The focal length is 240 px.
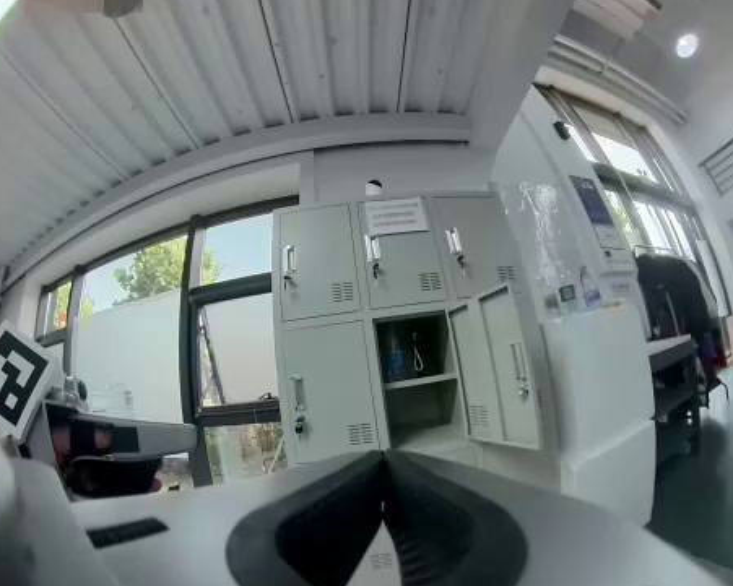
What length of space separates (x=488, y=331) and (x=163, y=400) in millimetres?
2083

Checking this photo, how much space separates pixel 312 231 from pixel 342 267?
0.18 m

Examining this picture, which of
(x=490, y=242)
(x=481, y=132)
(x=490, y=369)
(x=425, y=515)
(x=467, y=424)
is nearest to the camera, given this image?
(x=425, y=515)

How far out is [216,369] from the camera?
1496mm

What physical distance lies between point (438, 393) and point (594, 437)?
64.4 cm

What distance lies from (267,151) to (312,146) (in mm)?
307

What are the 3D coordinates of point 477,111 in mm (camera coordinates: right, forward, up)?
(745, 1475, 1313)

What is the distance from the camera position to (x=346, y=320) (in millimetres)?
769

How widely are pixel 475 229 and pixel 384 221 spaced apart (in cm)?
34.1

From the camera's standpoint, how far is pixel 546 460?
580 millimetres

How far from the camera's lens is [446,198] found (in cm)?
92.1

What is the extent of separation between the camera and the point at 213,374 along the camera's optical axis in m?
1.48

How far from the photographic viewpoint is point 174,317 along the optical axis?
5.251 feet

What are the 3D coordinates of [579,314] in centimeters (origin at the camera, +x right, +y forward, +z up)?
(74.8, 69.1, -5.0)

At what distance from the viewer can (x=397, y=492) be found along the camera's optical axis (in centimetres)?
7.8

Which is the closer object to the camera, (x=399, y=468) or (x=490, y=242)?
(x=399, y=468)

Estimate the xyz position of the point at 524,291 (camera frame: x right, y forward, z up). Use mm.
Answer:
(563, 786, 20)

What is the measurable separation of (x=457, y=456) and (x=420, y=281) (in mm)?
576

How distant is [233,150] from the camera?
151.2 centimetres

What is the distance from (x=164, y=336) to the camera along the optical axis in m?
1.55

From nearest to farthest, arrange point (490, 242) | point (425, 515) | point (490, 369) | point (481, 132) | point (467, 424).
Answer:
point (425, 515) < point (490, 369) < point (467, 424) < point (490, 242) < point (481, 132)

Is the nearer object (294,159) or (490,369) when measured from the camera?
(490,369)
